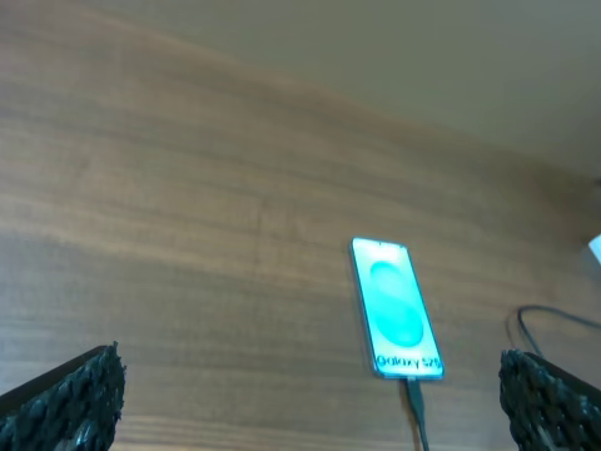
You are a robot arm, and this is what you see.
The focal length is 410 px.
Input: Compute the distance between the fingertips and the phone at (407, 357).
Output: approximately 28.2 cm
